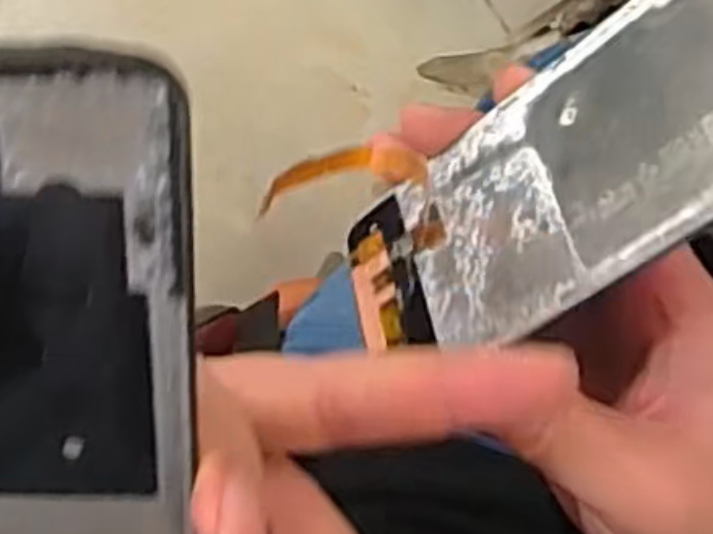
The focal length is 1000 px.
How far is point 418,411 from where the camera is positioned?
223 mm

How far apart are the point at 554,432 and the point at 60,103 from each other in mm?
177

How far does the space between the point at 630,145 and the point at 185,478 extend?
148 mm

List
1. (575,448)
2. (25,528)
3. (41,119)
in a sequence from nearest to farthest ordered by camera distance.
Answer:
(41,119)
(25,528)
(575,448)

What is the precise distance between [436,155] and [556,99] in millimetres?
42

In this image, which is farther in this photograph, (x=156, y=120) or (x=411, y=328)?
(x=411, y=328)

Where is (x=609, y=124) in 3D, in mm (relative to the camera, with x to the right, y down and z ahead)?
(65, -38, 270)

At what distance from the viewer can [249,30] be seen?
101.3 cm

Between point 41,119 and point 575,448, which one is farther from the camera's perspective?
point 575,448

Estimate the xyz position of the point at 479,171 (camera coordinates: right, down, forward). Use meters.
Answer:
(0.035, -0.028, 0.297)

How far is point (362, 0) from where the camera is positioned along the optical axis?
102.4 centimetres

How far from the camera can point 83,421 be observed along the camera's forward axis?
17.2 cm

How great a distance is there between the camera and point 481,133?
0.983 feet

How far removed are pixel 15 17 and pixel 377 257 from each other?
2.709 ft

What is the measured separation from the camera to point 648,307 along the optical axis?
295mm

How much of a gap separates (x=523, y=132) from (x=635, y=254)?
5.5cm

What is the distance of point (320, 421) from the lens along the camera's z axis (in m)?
0.23

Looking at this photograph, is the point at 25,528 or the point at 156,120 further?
the point at 25,528

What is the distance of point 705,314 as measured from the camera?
29.0 centimetres

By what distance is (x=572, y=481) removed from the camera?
27.5 cm

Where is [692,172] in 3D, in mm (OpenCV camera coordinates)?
(78, -23, 248)

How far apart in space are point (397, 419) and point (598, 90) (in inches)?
4.39

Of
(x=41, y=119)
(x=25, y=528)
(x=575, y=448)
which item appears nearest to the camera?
(x=41, y=119)
